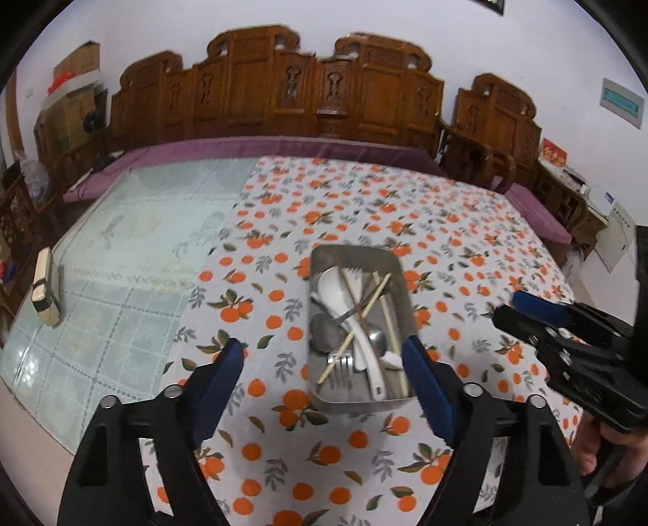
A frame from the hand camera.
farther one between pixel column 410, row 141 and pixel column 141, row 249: Pixel column 410, row 141.
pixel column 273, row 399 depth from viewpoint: 9.6 in.
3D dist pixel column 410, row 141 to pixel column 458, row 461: 56.0 in.
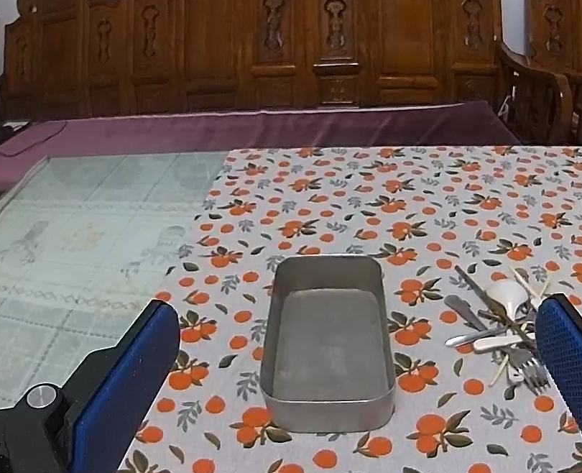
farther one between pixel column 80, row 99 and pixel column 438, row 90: Pixel column 80, row 99.
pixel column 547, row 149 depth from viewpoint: 33.1 in.
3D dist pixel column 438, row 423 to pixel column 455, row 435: 0.9 in.
